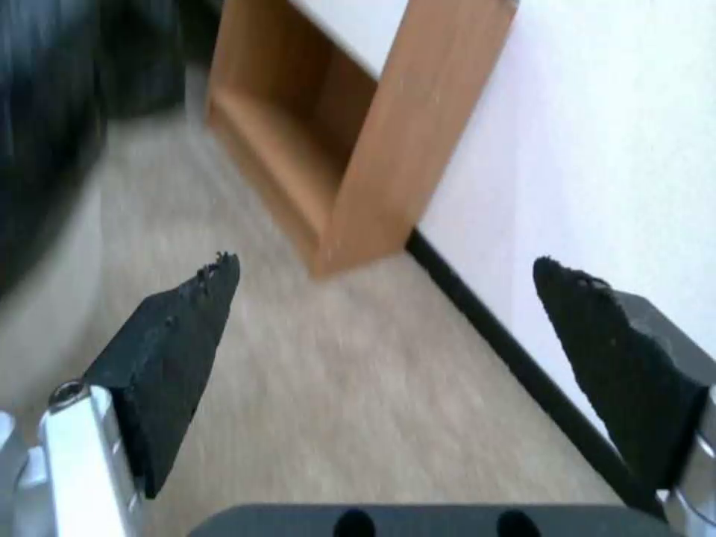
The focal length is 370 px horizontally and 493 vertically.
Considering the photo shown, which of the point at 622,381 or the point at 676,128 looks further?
the point at 676,128

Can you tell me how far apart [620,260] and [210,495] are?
2.252 ft

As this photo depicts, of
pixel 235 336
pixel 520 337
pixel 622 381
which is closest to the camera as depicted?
pixel 622 381

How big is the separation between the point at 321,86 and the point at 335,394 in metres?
0.673

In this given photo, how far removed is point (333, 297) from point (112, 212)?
1.090 ft

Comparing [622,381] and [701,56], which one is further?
[701,56]

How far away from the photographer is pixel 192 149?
676 mm

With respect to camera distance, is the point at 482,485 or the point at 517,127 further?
the point at 517,127

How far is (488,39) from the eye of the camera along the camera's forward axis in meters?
0.651

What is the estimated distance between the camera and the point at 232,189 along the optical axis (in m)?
0.659

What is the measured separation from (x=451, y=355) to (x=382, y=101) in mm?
372

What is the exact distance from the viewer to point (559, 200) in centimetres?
67.5

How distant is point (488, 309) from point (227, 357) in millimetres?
548

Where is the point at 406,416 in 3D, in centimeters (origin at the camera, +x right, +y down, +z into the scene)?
(7.2, 16.1, 53.2)

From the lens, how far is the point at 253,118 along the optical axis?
0.738 m

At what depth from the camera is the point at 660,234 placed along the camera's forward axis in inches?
23.33

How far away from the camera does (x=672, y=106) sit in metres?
0.571

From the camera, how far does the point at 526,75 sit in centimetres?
69.0

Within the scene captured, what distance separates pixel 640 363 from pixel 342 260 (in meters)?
0.595

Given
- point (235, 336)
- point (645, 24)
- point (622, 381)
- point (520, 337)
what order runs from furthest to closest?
1. point (520, 337)
2. point (645, 24)
3. point (235, 336)
4. point (622, 381)

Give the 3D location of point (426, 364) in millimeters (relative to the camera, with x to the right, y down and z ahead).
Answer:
(119, 122, 629)

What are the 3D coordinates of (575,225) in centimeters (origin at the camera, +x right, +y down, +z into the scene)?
(40.2, -6.2, 66.4)

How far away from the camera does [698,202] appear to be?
56.2 cm
